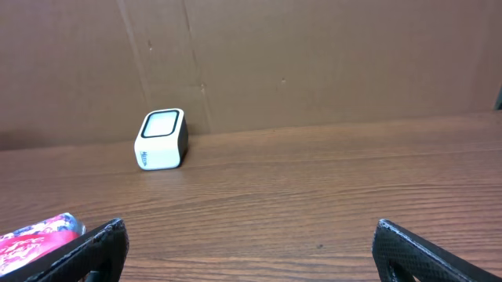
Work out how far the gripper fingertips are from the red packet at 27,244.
320 millimetres
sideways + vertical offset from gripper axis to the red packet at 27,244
248 millimetres to the left, 151 millimetres down
